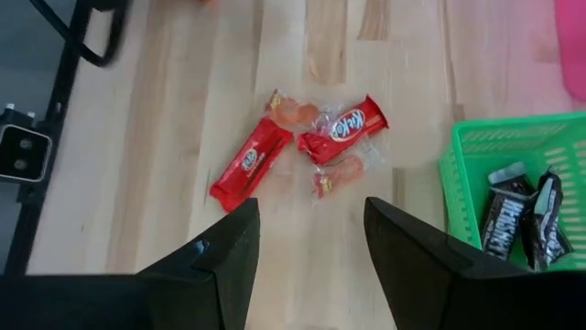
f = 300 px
Relative to the gripper, how far over to the left or right is the red candy at pixel (233, 188)?
0.062m left
Relative to the gripper, how far over to the left or right is the green basket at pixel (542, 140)?
0.196m right
How far away along the pointing direction is the red candy at pixel (233, 188) from the gripper fingertips?
0.140m
The green basket: how far in front of the fingers, along the direction the hand points?
0.139m
